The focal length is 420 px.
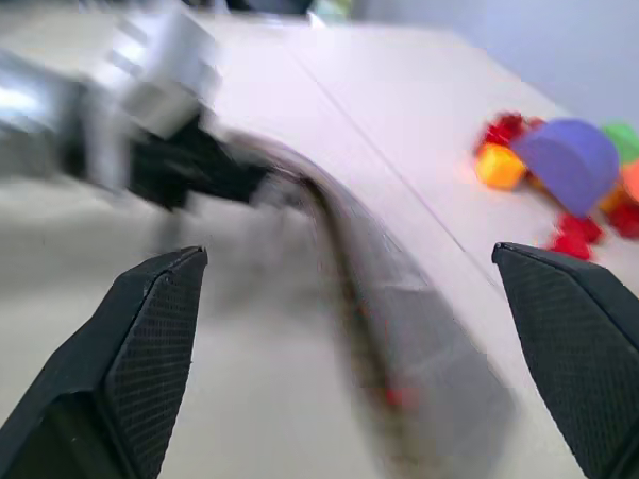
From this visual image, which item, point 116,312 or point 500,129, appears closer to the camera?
point 116,312

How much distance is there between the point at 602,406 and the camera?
2.61 inches

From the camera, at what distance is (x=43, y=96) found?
19.5cm

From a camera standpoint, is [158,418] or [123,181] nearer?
[158,418]

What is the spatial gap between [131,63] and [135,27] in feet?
0.06

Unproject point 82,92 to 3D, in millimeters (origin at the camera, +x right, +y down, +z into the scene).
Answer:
(-117, -73, 203)

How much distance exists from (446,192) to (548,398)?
14.19 inches

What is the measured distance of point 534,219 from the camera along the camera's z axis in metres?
0.42

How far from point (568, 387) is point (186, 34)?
0.639 feet

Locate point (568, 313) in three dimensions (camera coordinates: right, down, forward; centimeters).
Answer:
(4.4, 1.3, 7.4)

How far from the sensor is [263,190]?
0.24m

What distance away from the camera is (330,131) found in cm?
45.8

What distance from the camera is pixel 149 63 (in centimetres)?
17.4

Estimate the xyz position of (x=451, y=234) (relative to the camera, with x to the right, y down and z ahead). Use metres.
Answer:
(0.118, -0.005, 0.378)

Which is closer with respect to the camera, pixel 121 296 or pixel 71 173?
pixel 121 296

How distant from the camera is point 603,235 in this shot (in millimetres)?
405

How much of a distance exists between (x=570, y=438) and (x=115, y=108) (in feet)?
0.66

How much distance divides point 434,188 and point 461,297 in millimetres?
140

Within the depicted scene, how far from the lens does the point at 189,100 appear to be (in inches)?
7.42

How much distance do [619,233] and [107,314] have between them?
1.627 feet

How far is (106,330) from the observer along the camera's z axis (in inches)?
2.50

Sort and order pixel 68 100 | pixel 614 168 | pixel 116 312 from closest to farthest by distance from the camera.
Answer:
1. pixel 116 312
2. pixel 68 100
3. pixel 614 168

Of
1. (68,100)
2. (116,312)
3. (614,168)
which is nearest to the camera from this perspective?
(116,312)
